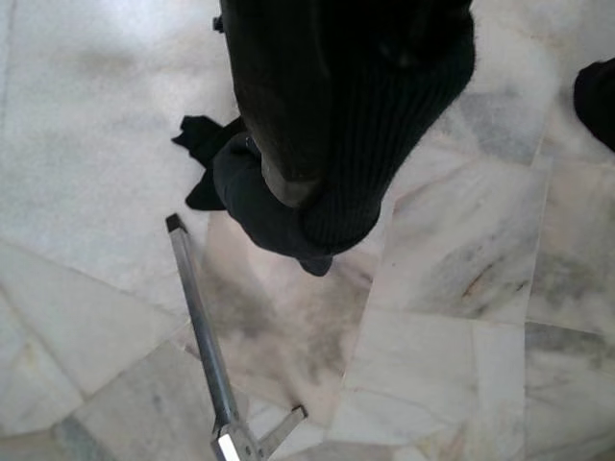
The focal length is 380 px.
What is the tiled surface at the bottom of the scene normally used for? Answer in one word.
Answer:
Walking
in the picture how much farther away the marble floor at [461, 288] is than point [207, 151]
(Unit: centimeters) Reply in plain English.
Answer:
12.8cm, approximately.
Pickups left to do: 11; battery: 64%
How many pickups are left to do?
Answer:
11 pickups
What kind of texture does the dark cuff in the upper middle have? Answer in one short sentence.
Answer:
It has a ribbed knit texture.
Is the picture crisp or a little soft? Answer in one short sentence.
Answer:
The picture is a little soft and grainy.
